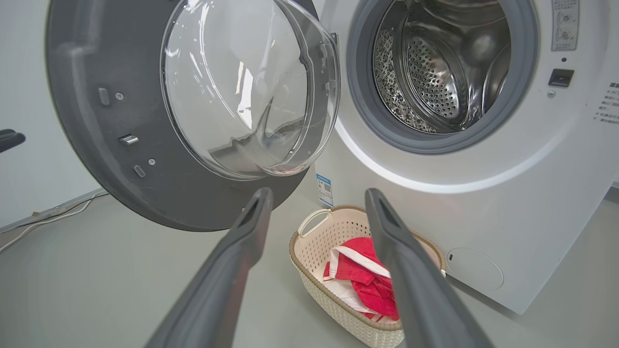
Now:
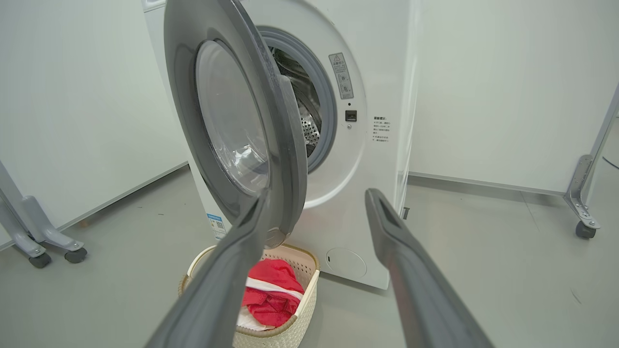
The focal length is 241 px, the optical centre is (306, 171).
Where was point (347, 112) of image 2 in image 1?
[556, 71]
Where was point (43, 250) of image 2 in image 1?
hidden
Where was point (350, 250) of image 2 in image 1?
[488, 257]
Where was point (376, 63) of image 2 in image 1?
out of view
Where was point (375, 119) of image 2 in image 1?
[612, 86]
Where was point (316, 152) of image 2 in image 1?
[480, 125]
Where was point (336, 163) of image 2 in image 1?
[508, 144]
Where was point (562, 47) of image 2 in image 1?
out of view
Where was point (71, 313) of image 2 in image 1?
[195, 236]
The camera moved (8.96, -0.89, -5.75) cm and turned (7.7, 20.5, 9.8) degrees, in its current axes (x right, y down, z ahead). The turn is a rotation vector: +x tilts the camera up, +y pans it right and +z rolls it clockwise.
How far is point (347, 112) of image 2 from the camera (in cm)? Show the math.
Same point in image 1: (556, 71)
Lens distortion: too large to triangulate
Estimated depth ≈ 43.3 cm
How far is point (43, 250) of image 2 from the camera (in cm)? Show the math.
Same point in image 1: hidden, so can't triangulate
Estimated depth ≈ 80.0 cm
